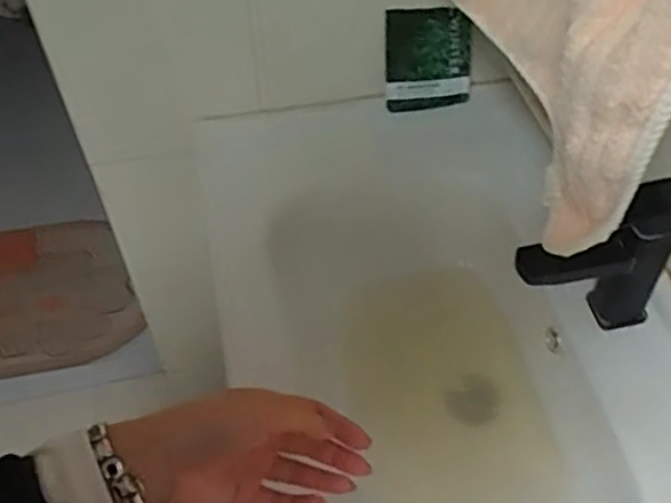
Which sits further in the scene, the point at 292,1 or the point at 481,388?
the point at 292,1

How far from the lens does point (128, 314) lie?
1.570 meters

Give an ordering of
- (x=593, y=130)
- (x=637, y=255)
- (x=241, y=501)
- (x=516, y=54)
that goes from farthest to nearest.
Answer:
1. (x=637, y=255)
2. (x=516, y=54)
3. (x=241, y=501)
4. (x=593, y=130)

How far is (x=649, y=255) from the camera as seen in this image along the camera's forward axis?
26.29 inches

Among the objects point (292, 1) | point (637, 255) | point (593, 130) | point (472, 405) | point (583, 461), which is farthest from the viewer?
point (292, 1)

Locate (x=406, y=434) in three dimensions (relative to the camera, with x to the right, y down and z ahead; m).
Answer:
(0.082, 0.209, 0.826)

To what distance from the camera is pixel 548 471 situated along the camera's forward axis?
756mm

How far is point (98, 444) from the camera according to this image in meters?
0.409

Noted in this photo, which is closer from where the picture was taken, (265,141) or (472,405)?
(472,405)

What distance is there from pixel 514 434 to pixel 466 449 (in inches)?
2.21

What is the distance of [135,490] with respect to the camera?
41.3 cm

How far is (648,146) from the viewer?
1.205 ft

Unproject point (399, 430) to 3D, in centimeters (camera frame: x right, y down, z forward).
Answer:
(7.5, 20.4, 82.9)

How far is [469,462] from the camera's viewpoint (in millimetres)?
793

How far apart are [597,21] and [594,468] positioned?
0.526m

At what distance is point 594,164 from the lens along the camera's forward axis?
40.7cm

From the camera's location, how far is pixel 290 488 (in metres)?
0.486

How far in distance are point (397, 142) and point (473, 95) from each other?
0.121 m

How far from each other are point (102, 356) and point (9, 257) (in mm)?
356

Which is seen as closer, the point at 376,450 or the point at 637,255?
the point at 637,255

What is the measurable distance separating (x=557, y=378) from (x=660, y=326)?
0.126 m

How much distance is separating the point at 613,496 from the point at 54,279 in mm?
1329

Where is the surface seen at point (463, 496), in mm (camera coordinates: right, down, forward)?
(139, 263, 772)
